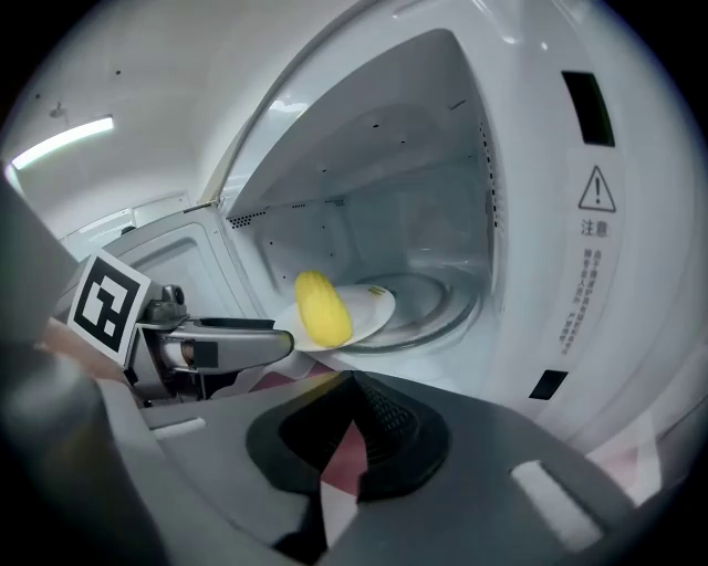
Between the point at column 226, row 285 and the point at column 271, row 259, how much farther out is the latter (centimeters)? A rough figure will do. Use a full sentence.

The depth of the point at column 271, row 259 exceeds that of the point at column 226, row 285 by 4cm.

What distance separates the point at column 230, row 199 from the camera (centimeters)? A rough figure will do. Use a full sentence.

From where the picture was taken, the point at column 230, row 199 is about 16cm away.

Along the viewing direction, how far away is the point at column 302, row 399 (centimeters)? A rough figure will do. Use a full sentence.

Judging by eye, the point at column 302, row 399 is 7cm from the camera.

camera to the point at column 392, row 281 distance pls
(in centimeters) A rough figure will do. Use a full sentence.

Measured from the camera, the point at column 392, row 281 is 28cm away.

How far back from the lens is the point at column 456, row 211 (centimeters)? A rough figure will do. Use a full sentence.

The point at column 456, row 211 sits 25cm from the camera.

